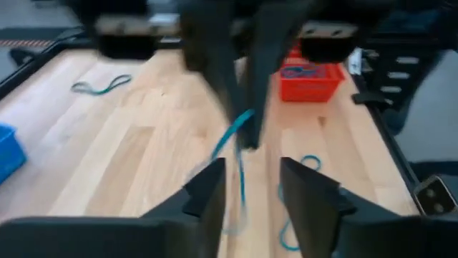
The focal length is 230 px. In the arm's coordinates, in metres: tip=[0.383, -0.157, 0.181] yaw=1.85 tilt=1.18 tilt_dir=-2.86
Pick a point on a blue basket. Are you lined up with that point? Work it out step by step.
Blue basket: pixel (13, 158)
Where the gripper would land, going straight down: below the image
Offset right in the image ≈ -0.326 m
Offset up in the image ≈ 0.150 m
Image right, in the arm's axes = (cos(yaw), sin(yaw)) = (cos(1.85), sin(1.85)) = (-0.276, 0.961)
Image up, in the arm's axes = (-sin(yaw), cos(yaw)) = (-0.961, -0.276)
Move = offset right · image right + offset up · image up = -0.326 · (-0.276, 0.961) + 0.150 · (-0.961, -0.276) = (-0.054, -0.355) m
New position = tip + move = (0.383, -0.157) + (-0.054, -0.355) = (0.329, -0.512) m
Length of the move = √((-0.054)² + (-0.355)²) = 0.359 m
Lined up (within 0.02 m)? 0.359 ≥ 0.02, so no
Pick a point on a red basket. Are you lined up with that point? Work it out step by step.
Red basket: pixel (310, 79)
Where the gripper would land, going straight down: below the image
Offset right in the image ≈ 0.121 m
Offset up in the image ≈ 0.270 m
Image right, in the arm's axes = (cos(yaw), sin(yaw)) = (cos(1.85), sin(1.85)) = (-0.276, 0.961)
Image up, in the arm's axes = (-sin(yaw), cos(yaw)) = (-0.961, -0.276)
Move = offset right · image right + offset up · image up = 0.121 · (-0.276, 0.961) + 0.270 · (-0.961, -0.276) = (-0.293, 0.042) m
New position = tip + move = (0.383, -0.157) + (-0.293, 0.042) = (0.090, -0.115) m
Length of the move = √((-0.293)² + 0.042²) = 0.296 m
Lined up (within 0.02 m)? 0.296 ≥ 0.02, so no
